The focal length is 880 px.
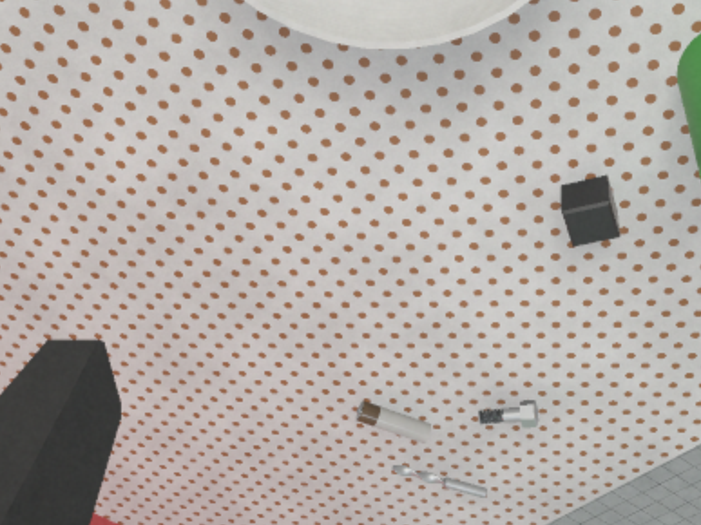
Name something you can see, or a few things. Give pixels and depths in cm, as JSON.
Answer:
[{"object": "cube", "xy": [589, 210], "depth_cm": 43.1}, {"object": "bolt", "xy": [511, 415], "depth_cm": 56.6}, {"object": "battery", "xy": [393, 422], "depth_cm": 58.8}]

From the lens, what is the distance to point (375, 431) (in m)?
0.62

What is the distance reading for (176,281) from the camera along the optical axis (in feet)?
1.79

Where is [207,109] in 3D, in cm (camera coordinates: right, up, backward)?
(-7.3, 7.9, -45.8)

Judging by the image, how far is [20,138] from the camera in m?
0.49

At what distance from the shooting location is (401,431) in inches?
23.22

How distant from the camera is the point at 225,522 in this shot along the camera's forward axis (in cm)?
72.7

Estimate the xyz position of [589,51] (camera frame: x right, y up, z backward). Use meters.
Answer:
(0.111, 0.098, -0.402)

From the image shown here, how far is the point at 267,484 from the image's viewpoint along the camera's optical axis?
0.68 m

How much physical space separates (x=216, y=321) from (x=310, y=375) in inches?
2.88

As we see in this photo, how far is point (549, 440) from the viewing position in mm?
595

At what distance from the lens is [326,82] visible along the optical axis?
436 mm
